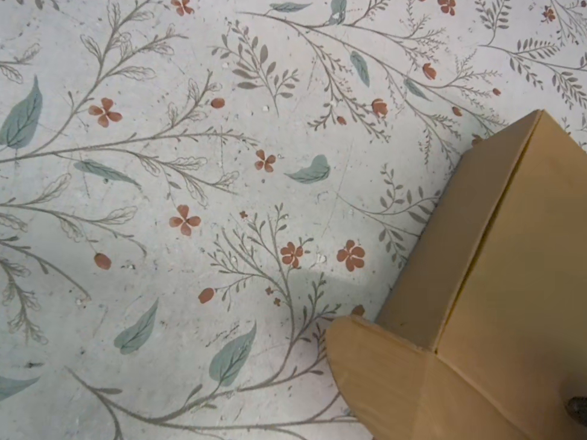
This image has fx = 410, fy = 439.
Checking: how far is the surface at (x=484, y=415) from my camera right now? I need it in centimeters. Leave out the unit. 17
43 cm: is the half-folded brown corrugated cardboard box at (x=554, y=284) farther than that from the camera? no
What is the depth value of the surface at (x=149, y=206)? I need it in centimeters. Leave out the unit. 19
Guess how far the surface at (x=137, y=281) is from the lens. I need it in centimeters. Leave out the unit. 18
